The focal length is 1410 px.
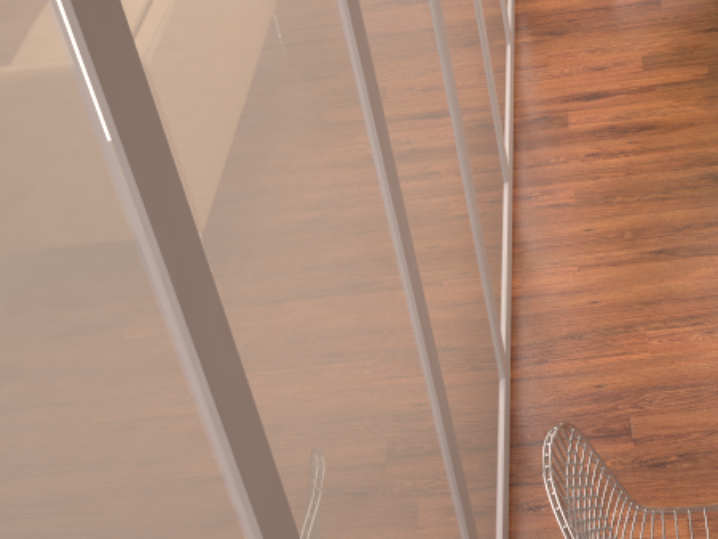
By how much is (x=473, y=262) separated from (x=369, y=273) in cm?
138

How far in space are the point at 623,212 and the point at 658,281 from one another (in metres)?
0.41

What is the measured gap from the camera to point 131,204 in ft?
3.79

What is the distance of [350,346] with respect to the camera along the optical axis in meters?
1.92

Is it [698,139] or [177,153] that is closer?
[177,153]

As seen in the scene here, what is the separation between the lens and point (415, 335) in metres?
2.47

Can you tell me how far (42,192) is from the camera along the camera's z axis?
0.99 metres

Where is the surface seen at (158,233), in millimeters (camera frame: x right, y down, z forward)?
(-163, -29, 1189)

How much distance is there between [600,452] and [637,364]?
373mm

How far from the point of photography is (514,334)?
13.8ft

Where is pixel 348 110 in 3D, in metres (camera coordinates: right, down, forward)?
(-0.01, -0.23, 2.10)

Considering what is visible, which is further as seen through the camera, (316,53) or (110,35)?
(316,53)

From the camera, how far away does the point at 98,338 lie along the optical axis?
105 cm

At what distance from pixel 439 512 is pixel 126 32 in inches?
59.4

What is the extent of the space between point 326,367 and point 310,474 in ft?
0.60

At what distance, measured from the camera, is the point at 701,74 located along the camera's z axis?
5.28 metres

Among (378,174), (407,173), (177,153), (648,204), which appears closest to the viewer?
(177,153)

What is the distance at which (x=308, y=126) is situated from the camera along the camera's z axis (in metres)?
1.83

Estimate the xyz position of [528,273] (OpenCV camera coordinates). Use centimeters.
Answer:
(54, 1, 445)

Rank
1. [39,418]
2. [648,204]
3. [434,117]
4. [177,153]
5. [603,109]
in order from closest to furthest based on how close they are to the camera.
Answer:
[39,418] → [177,153] → [434,117] → [648,204] → [603,109]

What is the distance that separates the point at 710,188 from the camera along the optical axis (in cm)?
464

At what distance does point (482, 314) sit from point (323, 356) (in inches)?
72.2

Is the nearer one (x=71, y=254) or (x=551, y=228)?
(x=71, y=254)
